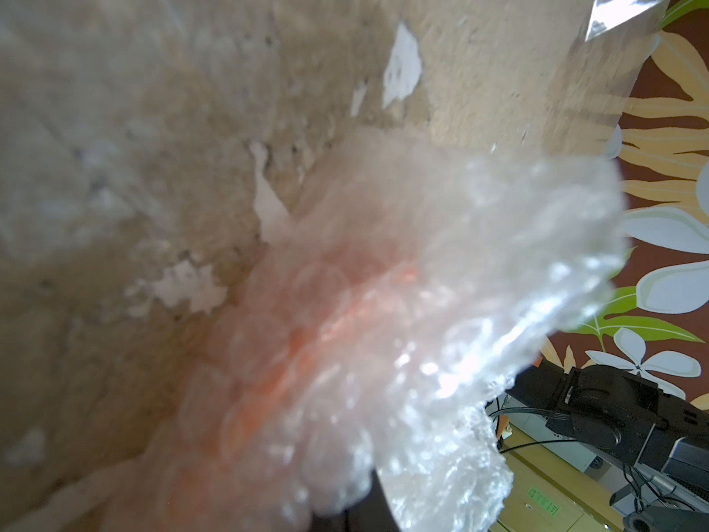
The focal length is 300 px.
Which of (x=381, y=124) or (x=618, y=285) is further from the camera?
(x=618, y=285)

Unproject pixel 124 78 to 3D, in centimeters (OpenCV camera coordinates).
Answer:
(-2.8, -2.2, 3.5)

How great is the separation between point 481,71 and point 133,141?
9.7 centimetres

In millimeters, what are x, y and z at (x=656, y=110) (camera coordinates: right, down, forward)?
(455, -221, 469)

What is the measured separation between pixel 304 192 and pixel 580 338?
769 mm

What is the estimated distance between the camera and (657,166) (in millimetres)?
488

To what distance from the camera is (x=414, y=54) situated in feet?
0.23

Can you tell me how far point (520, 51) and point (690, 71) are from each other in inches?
21.95

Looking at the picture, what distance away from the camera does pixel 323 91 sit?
5.5cm

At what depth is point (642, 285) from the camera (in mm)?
548

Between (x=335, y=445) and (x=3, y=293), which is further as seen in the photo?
(x=335, y=445)

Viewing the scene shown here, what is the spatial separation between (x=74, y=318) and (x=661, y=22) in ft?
2.22

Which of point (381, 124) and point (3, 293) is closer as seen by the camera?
point (3, 293)

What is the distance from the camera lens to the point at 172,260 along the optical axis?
4.6cm

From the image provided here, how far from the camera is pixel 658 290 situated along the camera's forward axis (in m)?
0.54

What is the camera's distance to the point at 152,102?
37mm

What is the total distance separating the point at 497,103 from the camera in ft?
0.36
